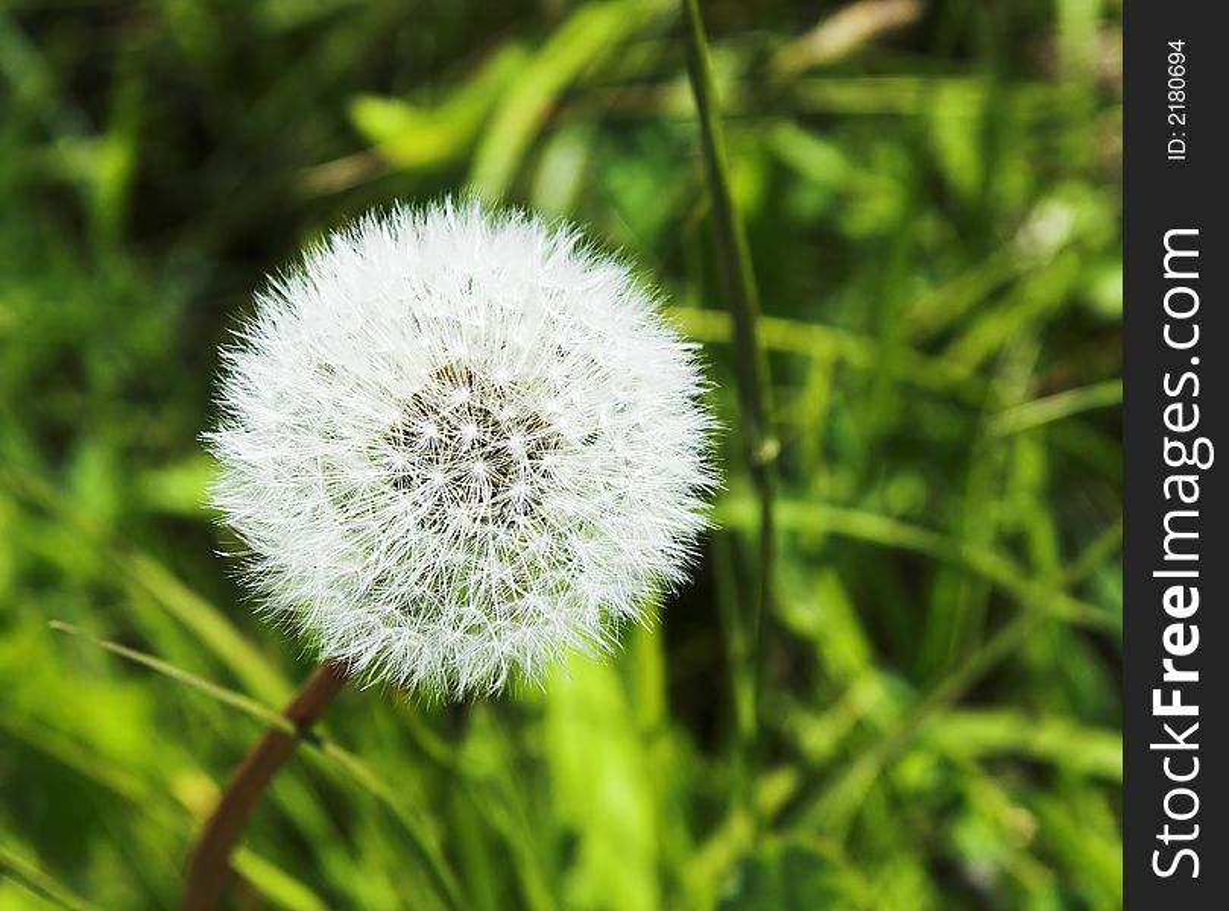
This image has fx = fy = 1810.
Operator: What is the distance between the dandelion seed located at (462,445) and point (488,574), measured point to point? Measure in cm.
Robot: 1.2 centimeters
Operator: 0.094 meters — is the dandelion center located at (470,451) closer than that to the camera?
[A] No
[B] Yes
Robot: A
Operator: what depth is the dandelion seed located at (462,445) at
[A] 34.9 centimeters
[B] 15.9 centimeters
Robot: B
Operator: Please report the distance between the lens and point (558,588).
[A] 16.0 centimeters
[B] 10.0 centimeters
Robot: A
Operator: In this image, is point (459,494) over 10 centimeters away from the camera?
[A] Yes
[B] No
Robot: A
